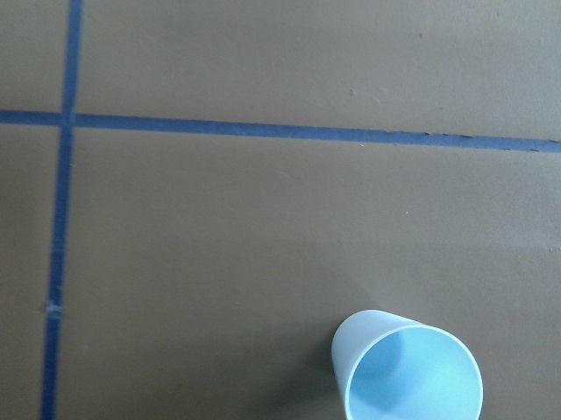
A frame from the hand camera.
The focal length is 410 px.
depth to point (362, 175): 0.309 m.
point (31, 161) depth (from camera): 0.287 m.
depth of point (447, 180): 0.315 m.
